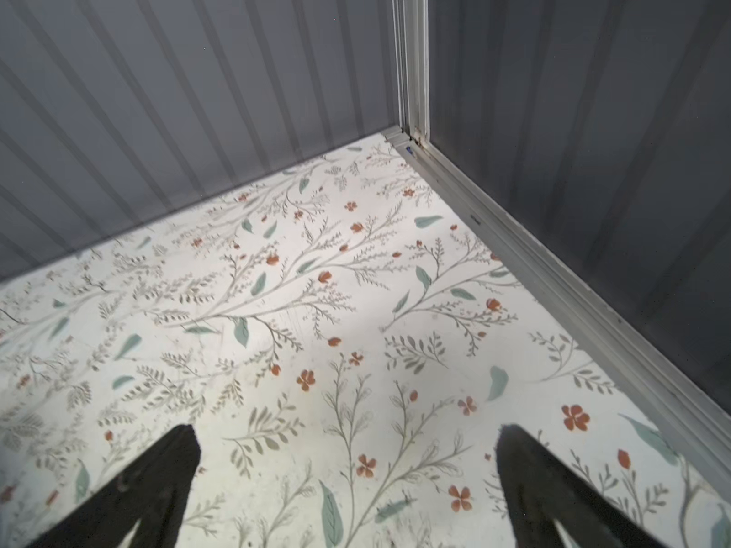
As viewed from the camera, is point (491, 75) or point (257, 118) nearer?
point (491, 75)

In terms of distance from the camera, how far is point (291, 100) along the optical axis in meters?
0.450

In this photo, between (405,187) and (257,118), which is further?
(257,118)

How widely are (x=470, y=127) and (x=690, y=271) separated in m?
0.269

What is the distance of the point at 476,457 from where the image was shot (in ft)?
0.702

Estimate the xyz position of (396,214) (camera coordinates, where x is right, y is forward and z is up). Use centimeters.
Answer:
(3.5, 37.1, 6.8)

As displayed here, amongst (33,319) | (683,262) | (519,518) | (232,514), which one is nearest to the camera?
(519,518)

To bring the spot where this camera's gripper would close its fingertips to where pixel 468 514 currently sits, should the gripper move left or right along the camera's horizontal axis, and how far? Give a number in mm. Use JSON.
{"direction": "right", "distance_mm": 69}

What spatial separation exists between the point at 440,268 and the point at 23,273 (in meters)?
0.640

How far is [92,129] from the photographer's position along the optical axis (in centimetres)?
38.1

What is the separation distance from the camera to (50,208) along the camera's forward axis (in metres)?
0.421

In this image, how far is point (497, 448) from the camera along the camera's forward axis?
0.327ft

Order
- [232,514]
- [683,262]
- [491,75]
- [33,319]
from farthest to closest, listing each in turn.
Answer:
[33,319] > [491,75] > [683,262] > [232,514]

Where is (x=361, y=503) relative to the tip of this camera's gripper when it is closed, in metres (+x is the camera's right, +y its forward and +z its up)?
(0.003, 0.112, -0.094)

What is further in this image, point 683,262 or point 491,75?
point 491,75

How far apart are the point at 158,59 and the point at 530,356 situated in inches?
20.02

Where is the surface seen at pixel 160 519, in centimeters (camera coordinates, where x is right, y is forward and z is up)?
(-5.3, 7.8, -6.0)

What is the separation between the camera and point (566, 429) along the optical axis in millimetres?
216

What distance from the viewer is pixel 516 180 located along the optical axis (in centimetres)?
36.8

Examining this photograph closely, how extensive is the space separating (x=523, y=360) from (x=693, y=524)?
0.108 meters

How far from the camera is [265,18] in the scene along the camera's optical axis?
377 millimetres

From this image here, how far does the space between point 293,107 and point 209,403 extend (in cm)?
39.5

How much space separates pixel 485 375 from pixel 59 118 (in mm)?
558

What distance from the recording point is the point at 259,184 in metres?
0.460

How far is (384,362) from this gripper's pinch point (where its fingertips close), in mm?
171

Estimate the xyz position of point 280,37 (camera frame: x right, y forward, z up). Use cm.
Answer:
(-11.3, 39.6, 29.5)

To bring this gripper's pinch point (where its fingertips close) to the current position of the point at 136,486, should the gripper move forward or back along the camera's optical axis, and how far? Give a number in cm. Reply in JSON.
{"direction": "back", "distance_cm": 2.8}
